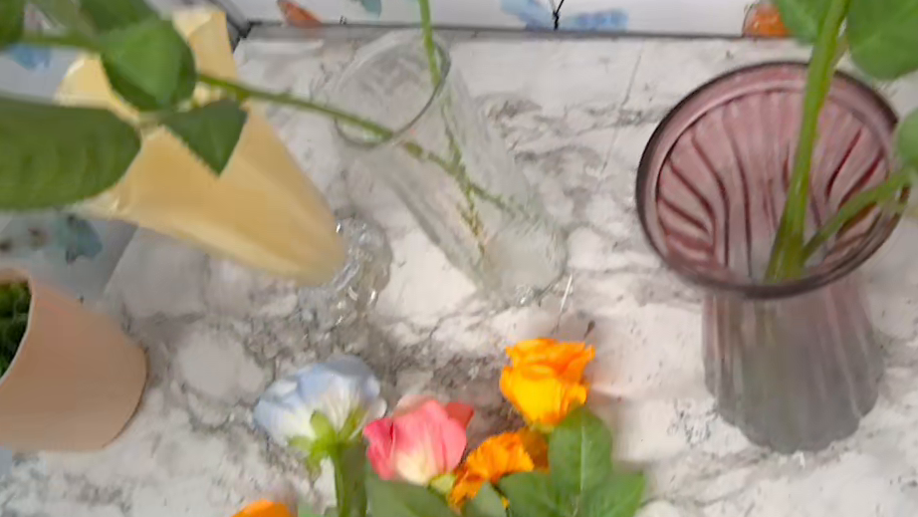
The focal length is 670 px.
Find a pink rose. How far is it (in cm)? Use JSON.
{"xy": [417, 441], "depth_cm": 40.6}
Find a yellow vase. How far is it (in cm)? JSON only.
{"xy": [258, 217], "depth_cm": 43.9}
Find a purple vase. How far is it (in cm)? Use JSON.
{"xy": [716, 175], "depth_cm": 28.3}
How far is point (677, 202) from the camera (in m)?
0.275
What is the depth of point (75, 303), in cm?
55.7
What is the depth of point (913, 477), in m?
0.376
